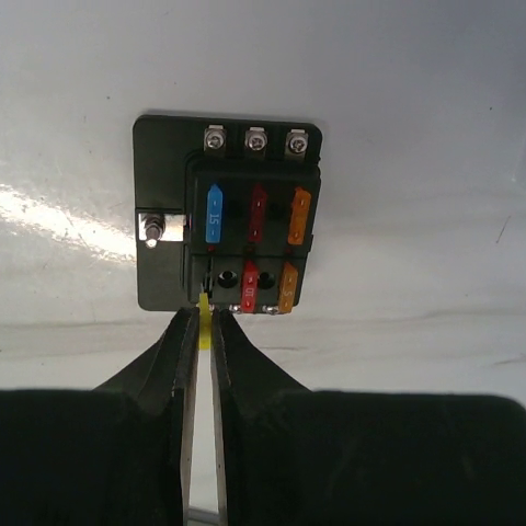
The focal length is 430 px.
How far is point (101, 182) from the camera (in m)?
0.171
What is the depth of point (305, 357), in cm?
22.0
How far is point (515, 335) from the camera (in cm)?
21.6
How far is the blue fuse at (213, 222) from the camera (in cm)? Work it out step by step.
Physical size ≈ 2.0 cm
Edges: (212, 243), (215, 186)
Size in the image = √((215 − 212)² + (243 − 186)²) = 57 px
Distance from the camera = focal length × physical size / size in the image = 430 × 2.0 / 57 = 15.1 cm
